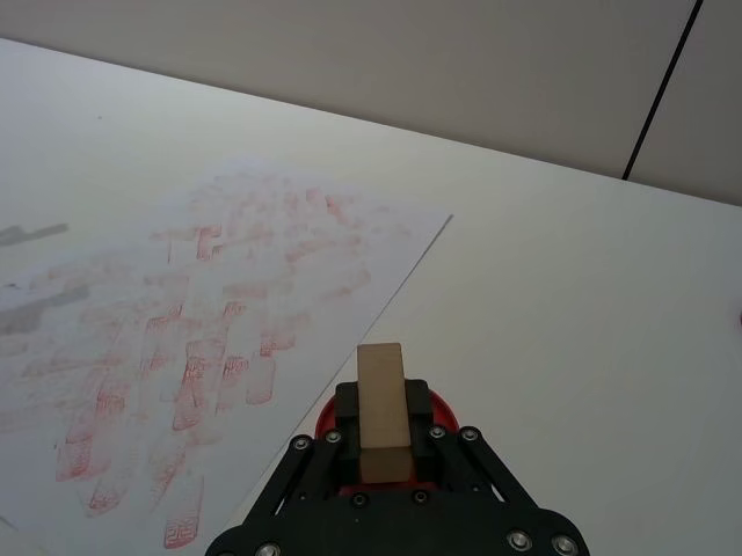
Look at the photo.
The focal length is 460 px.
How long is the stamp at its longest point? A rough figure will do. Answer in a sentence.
The maximum extent of the stamp is roughly 5 cm.
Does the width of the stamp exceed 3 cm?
Nope
